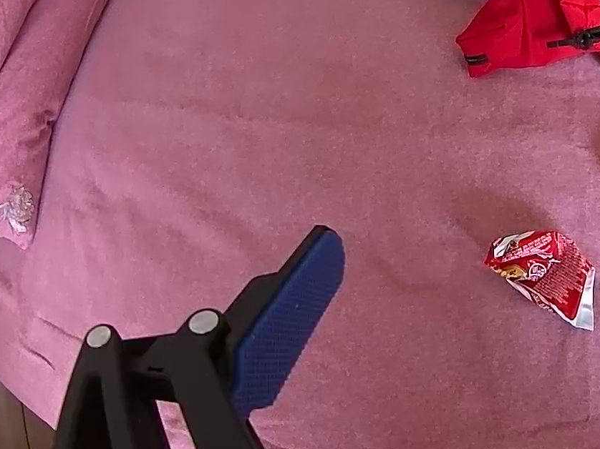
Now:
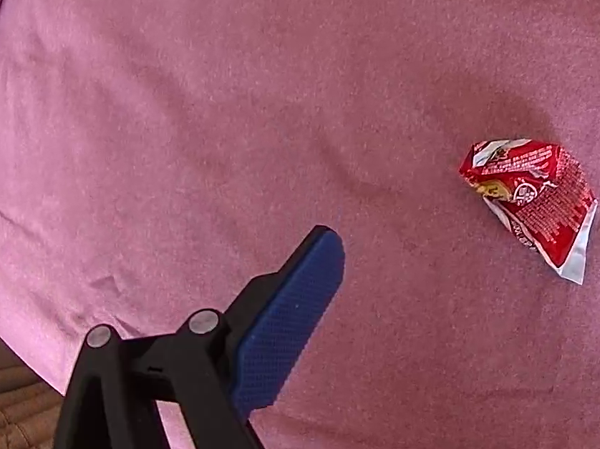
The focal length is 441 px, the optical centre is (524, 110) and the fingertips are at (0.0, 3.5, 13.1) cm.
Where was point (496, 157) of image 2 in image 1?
[510, 248]
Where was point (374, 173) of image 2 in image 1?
[419, 275]
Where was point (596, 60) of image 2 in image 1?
[574, 161]
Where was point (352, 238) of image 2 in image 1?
[410, 325]
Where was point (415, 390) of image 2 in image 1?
[478, 435]
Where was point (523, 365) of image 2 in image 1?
[560, 402]
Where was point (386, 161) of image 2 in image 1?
[428, 264]
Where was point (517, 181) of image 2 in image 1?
[529, 262]
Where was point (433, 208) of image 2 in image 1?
[469, 294]
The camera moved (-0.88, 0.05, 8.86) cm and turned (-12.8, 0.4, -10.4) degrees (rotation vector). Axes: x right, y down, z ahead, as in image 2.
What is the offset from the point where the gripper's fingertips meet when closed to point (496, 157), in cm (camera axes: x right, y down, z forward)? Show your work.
Match in image 1: (510, 248)
Lens distortion: too large to triangulate
Estimated depth ≈ 24.7 cm
Right of the camera = (x - centre x) · depth / focal length = (496 - 524) · 24.7 / 441 = -1.6 cm
Down from the camera = (y - centre y) · depth / focal length = (157 - 110) · 24.7 / 441 = 2.6 cm
Offset = (right, down, depth) - fingertips = (-1.6, 2.6, 24.7) - (0.0, 3.5, 13.1) = (-1.6, -0.9, 11.6) cm
Would the fingertips close on that exact spot? no
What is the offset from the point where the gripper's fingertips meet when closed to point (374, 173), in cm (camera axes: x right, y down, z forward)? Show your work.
Match in image 1: (419, 275)
Lens distortion: too large to triangulate
Estimated depth ≈ 25.5 cm
Right of the camera ≈ -9.1 cm
Down from the camera ≈ 3.8 cm
Offset = (right, down, depth) - fingertips = (-9.1, 3.8, 25.5) - (0.0, 3.5, 13.1) = (-9.1, 0.3, 12.4) cm
Would the fingertips close on that exact spot? no
